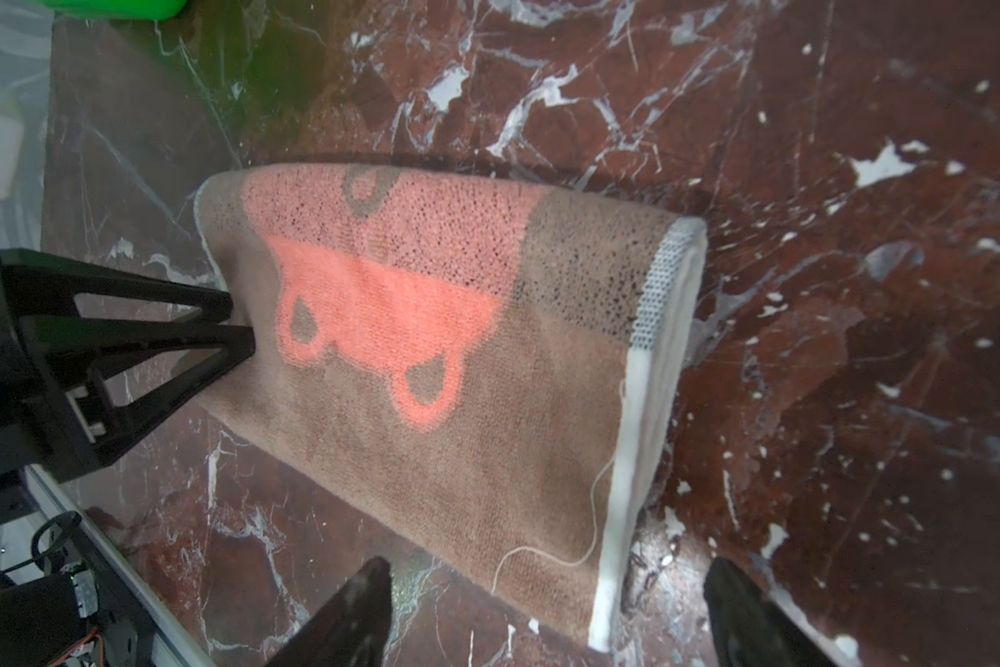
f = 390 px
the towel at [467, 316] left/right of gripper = left
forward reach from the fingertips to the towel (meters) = 0.069
